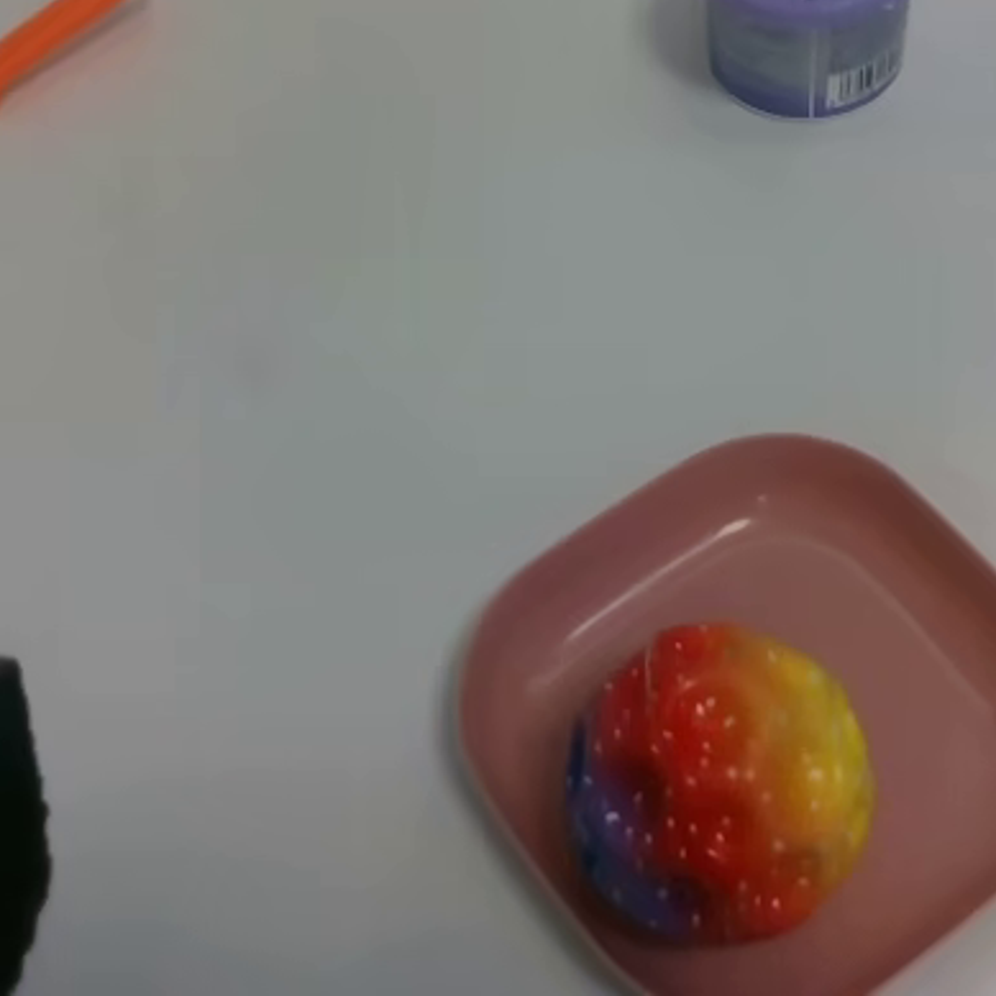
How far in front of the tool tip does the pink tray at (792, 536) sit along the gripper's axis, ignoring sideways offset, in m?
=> The gripper's remaining advance to be level with the pink tray at (792, 536) is 0.269 metres.
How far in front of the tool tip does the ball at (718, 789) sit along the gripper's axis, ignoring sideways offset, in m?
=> The gripper's remaining advance to be level with the ball at (718, 789) is 0.162 metres.
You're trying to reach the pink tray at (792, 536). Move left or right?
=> Horizontally, the pink tray at (792, 536) is offset from the gripper to the right.
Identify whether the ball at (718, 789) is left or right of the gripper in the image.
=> With the gripper as reference, the ball at (718, 789) sits to the right.
